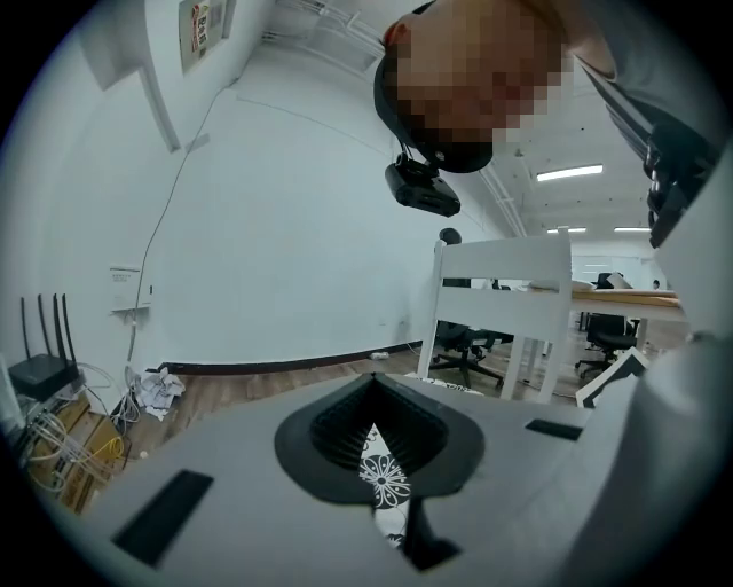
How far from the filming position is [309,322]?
3.868 feet

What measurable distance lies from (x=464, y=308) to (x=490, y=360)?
1.65 metres

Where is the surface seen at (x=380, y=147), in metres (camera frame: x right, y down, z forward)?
(0.122, -1.396, 1.365)

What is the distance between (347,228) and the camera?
50.18 inches

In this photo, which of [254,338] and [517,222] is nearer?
[254,338]

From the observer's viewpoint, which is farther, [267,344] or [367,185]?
[367,185]

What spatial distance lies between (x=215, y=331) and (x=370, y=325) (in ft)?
3.73

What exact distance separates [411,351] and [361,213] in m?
1.42

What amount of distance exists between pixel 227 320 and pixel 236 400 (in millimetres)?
468

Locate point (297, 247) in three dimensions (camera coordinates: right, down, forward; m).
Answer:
(-0.470, -0.308, 1.082)

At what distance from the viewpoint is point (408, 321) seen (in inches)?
68.36

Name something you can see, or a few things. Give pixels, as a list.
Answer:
- router (40, 373)

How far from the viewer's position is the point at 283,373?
1.07 meters

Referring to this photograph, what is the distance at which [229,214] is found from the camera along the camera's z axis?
32.45 inches

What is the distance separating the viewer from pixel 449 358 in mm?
1312

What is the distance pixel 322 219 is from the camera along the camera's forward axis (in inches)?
45.65

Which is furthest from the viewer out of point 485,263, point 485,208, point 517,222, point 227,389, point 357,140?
point 517,222

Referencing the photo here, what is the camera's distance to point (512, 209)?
2.65 meters
